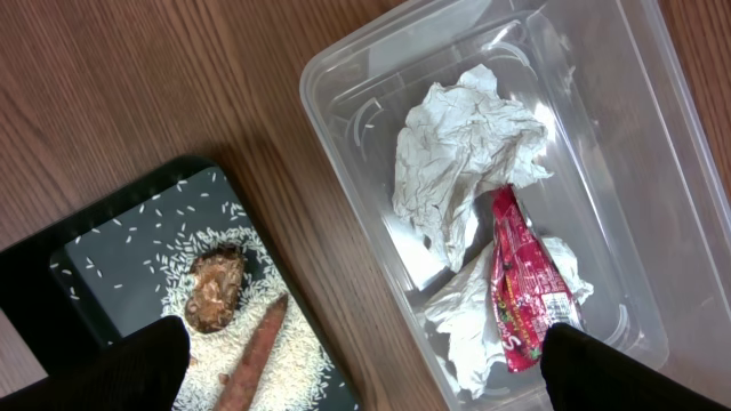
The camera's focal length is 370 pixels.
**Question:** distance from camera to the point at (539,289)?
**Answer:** About 270 millimeters.

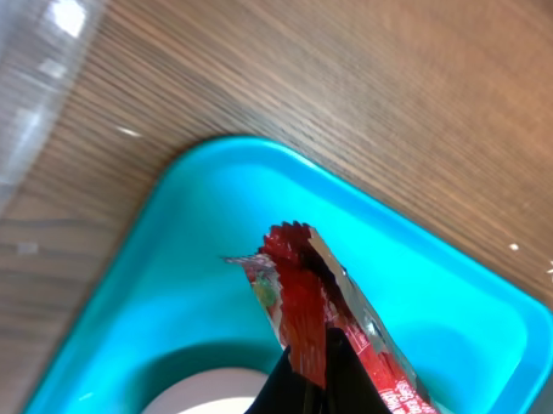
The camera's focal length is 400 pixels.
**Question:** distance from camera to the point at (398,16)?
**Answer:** About 214 millimeters.

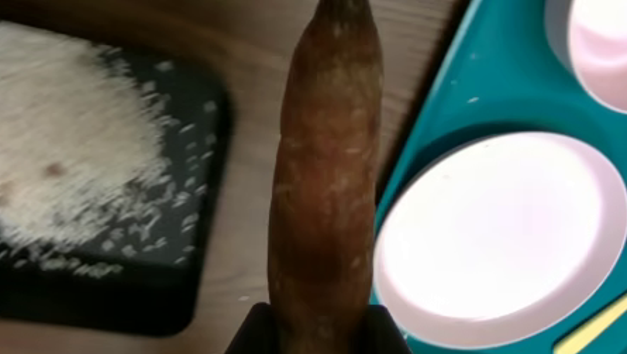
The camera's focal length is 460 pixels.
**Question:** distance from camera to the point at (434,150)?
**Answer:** About 304 millimeters.

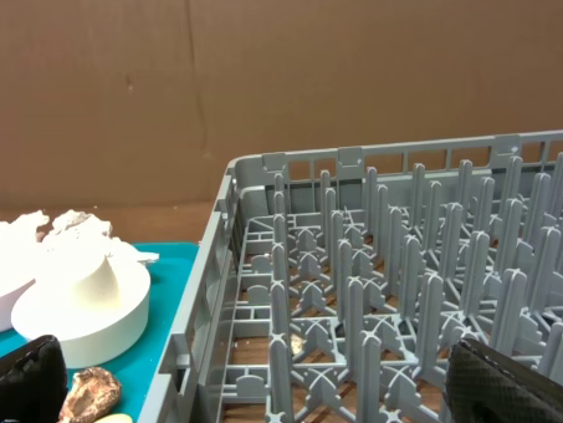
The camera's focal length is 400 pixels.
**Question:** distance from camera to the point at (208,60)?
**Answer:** About 547 millimeters.

